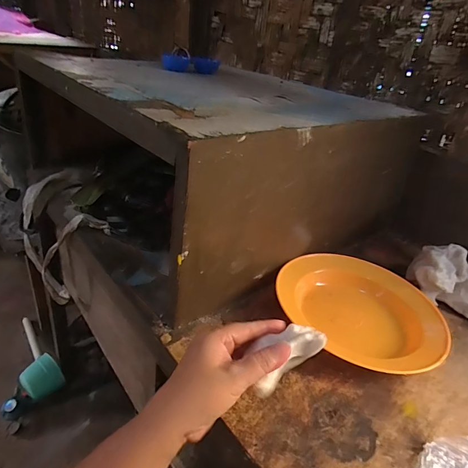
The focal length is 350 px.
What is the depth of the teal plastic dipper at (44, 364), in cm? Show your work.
Opposite edges: (21, 320), (63, 385)
Real size ≈ 25.9 cm
Apparent size = √((63 − 21)² + (385 − 320)²) = 77 px
Depth = focal length × real size / apparent size = 350 × 25.9 / 77 = 117.7 cm
